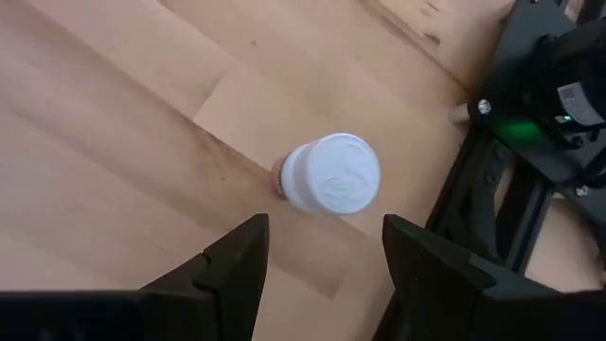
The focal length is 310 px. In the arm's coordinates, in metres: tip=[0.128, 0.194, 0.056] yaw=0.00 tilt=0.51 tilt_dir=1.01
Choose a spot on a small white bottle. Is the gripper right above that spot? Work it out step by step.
Small white bottle: pixel (327, 175)
Where the gripper would land: (283, 211)
Offset right in the picture ≈ -0.001 m
Offset up in the picture ≈ 0.018 m
Picture right, in the arm's axes = (cos(yaw), sin(yaw)) = (cos(0.00), sin(0.00)) = (1.000, 0.000)
Picture up, in the arm's axes = (-sin(yaw), cos(yaw)) = (0.000, 1.000)
Move = offset right × picture right + offset up × picture up = -0.001 × (1.000, 0.000) + 0.018 × (0.000, 1.000) = (-0.001, 0.018) m
New position = tip + move = (0.128, 0.194) + (-0.001, 0.018) = (0.127, 0.212) m
Distance to move = √((-0.001)² + 0.018²) = 0.018 m
Lined up (within 0.02 m)? 0.018 < 0.02, so yes
